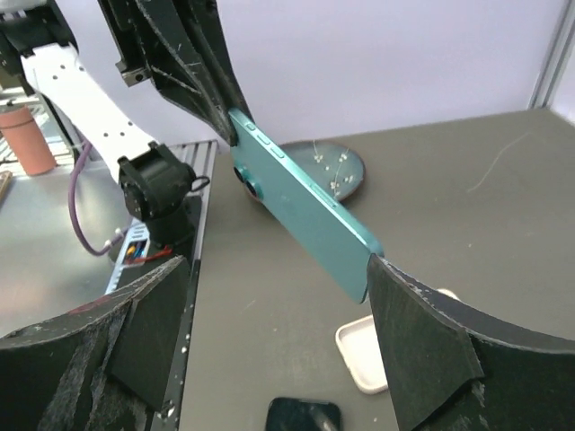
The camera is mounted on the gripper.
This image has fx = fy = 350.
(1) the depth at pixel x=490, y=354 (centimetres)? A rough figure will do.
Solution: 6
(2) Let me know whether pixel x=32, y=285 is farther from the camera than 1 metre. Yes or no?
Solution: No.
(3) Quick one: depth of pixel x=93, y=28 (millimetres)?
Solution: 633
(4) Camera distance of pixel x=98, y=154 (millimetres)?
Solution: 770
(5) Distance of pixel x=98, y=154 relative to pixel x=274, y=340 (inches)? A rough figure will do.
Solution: 24
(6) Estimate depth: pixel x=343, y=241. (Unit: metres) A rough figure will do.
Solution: 0.19
